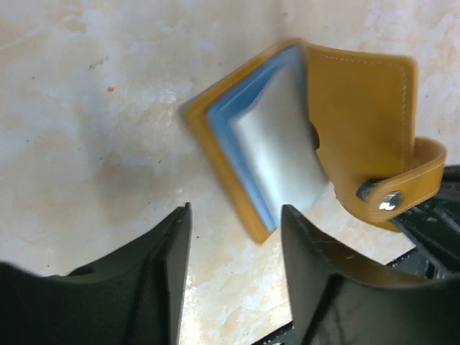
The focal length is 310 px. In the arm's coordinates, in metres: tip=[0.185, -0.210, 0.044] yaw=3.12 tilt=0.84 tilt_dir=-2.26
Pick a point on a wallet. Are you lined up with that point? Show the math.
Wallet: at (300, 123)
Going straight down, the gripper lands at: (202, 195)
Gap right in the image ~ 0.072 m
Gap up in the image ~ 0.036 m
Image right, in the arm's axes = (cos(yaw), sin(yaw)) = (cos(3.12), sin(3.12)) = (-1.000, 0.022)
Image up, in the arm's axes = (-sin(yaw), cos(yaw)) = (-0.022, -1.000)
Move = gap right * image right + gap up * image up = 0.072 * (-1.000, 0.022) + 0.036 * (-0.022, -1.000) = (-0.073, -0.034) m
Goal = tip + move = (0.185, -0.210) + (-0.073, -0.034) = (0.112, -0.244) m
Length of the move = sqrt((-0.073)**2 + (-0.034)**2) = 0.081 m
Lined up (within 0.02 m)? 0.081 >= 0.02, so no
